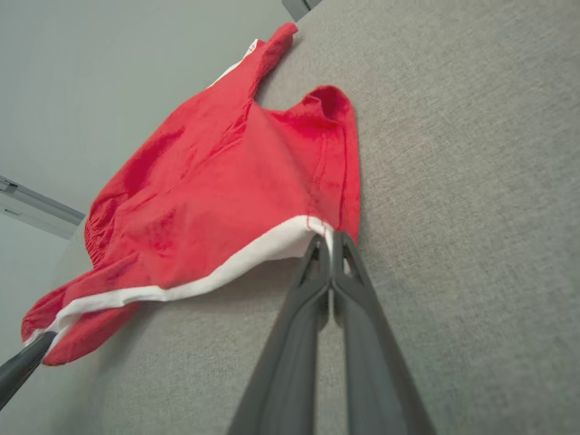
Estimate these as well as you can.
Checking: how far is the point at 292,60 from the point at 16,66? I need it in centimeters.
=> 78.0
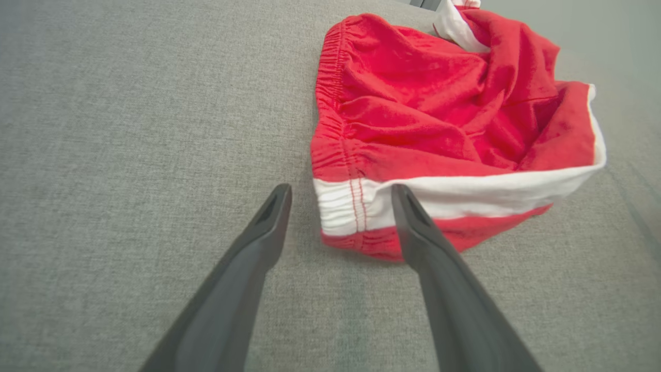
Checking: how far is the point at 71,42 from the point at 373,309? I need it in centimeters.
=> 27.3
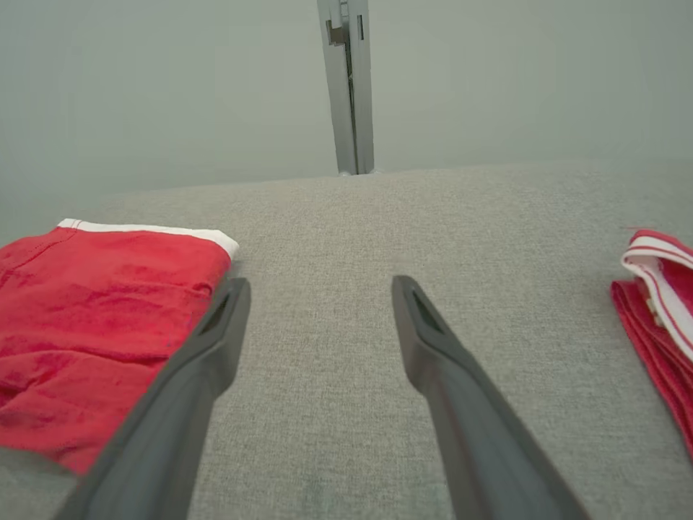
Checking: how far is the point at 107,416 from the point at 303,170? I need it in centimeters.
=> 63.2
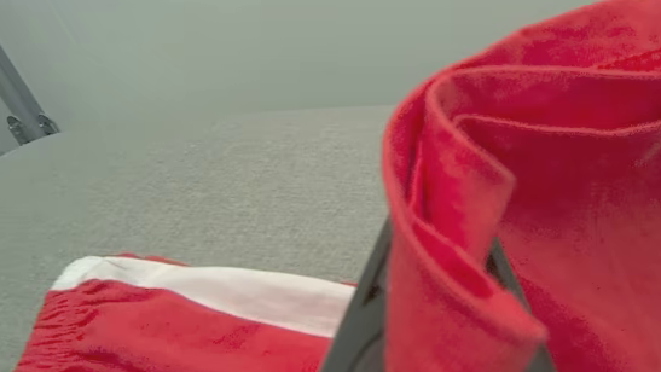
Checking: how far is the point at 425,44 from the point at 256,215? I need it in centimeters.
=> 42.7
